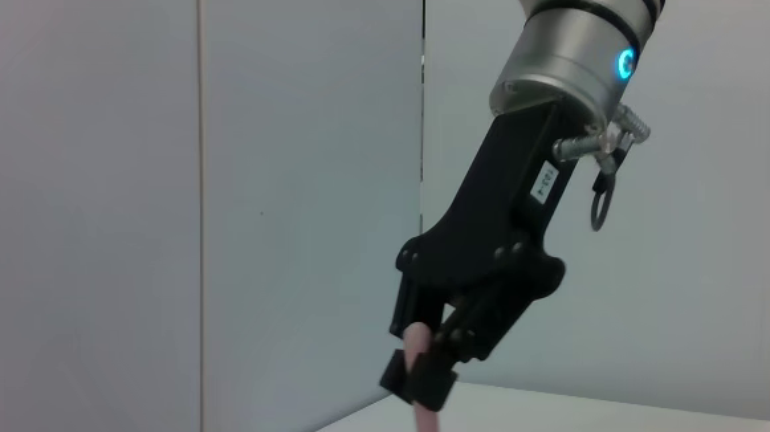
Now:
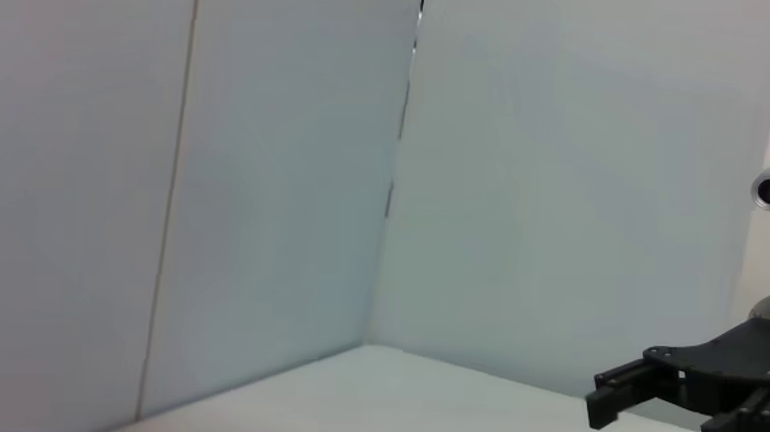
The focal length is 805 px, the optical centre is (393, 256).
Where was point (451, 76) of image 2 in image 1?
[462, 106]
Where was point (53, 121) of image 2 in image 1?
[79, 210]
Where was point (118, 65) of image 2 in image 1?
[134, 149]
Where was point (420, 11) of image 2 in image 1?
[422, 49]
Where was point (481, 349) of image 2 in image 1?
[535, 369]
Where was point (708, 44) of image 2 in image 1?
[710, 32]
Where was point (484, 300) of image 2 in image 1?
[529, 319]
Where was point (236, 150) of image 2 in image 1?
[260, 210]
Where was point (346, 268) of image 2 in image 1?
[387, 308]
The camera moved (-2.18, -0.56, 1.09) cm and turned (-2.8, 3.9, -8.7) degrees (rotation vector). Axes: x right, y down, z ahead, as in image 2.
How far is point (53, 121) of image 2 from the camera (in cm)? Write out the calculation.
Match in image 1: (79, 210)
Lens distortion: small
Without the rotation = (79, 210) rotated by (2.8, -3.9, 8.7) degrees = (26, 116)
Disparity in x = 26 - 53 = -27 px
Pixels from centre = 26 - 393 = -367 px
Depth = (focal length * move right - pixels from centre * move ahead) / disparity = (805 * (-2.18) - (-367) * 1.09) / (-27) = (-1754.9 - (-400.03)) / (-27) = -1354.87 / (-27) = 50.2 cm
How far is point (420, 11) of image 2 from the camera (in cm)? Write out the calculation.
Match in image 1: (422, 49)
Lens distortion: small
Without the rotation = (422, 49) rotated by (2.8, -3.9, 8.7) degrees = (402, 10)
Disparity in x = 402 - 420 = -18 px
Pixels from centre = 402 - 393 = 9 px
Depth = (focal length * move right - pixels from centre * move ahead) / disparity = (805 * (-2.18) - 9 * 1.09) / (-18) = (-1754.9 - 9.81) / (-18) = -1764.71 / (-18) = 98.0 cm
